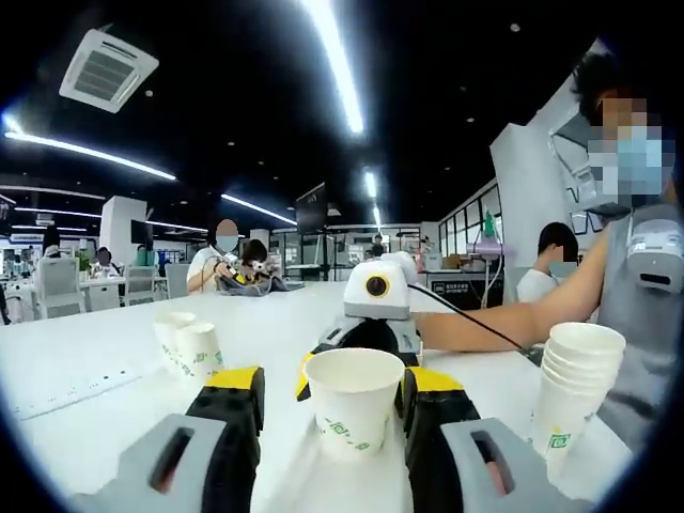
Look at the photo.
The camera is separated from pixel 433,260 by 3.52 m.
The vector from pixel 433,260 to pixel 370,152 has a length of 2.03 m.
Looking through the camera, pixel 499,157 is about 2.22 m away.
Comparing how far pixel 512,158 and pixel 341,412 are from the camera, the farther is pixel 512,158.
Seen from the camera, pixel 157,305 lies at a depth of 0.67 m.
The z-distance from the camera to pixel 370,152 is 3.24 m.
